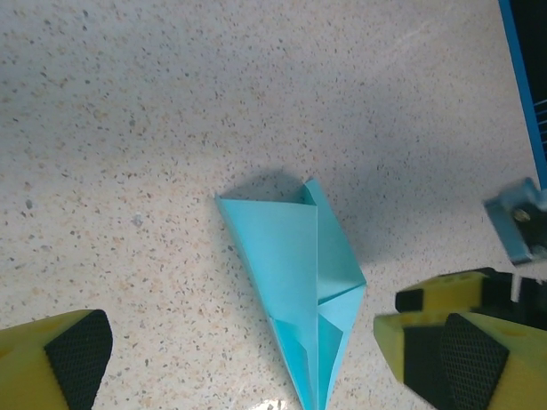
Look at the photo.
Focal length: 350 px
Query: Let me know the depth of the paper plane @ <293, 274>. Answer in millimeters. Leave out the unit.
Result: 257
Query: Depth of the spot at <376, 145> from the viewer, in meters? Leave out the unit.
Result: 0.382
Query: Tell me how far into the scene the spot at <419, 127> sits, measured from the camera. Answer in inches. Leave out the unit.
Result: 16.9
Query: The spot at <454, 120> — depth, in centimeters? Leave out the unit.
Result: 47.7
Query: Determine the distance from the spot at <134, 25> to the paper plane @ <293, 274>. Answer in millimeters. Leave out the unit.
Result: 224
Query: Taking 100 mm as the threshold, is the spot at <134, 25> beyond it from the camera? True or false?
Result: true
